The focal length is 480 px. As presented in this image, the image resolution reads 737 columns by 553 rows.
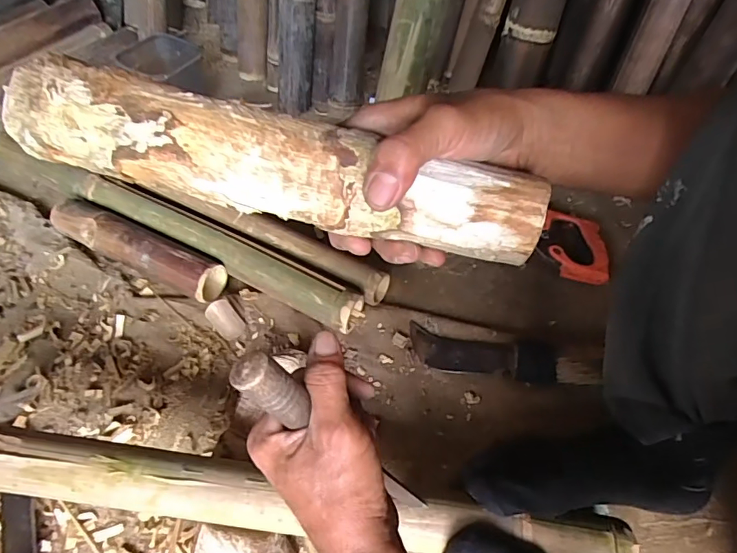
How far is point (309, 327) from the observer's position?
613mm

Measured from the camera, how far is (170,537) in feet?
1.521

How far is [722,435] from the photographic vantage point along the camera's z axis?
386 mm

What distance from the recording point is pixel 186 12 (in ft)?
3.605

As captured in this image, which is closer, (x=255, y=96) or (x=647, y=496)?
(x=647, y=496)

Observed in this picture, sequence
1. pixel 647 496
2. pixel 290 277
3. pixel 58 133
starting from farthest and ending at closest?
pixel 290 277, pixel 647 496, pixel 58 133

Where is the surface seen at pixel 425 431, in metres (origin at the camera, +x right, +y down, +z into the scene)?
(0.064, 0.177, 0.544)

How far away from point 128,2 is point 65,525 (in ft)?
3.270

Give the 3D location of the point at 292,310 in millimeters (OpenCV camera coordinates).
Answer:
(-100, 45, 625)

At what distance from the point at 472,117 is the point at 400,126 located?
0.147ft

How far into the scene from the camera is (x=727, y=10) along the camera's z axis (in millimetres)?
632

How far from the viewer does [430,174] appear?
274 millimetres

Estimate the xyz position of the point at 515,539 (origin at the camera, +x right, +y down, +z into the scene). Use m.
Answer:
(0.129, 0.231, 0.420)

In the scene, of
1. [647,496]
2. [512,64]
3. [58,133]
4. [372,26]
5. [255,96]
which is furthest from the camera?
[372,26]

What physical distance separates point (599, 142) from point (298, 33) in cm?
62.4

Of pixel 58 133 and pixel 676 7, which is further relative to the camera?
pixel 676 7

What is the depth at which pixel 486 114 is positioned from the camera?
0.272 metres

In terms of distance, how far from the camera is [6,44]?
84.4 cm

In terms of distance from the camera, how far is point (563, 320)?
64.0cm

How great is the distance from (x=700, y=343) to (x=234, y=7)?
36.64 inches

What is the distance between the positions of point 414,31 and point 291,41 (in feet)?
0.798

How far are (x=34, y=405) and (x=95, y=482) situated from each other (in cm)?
20.2

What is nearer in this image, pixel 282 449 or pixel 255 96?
pixel 282 449
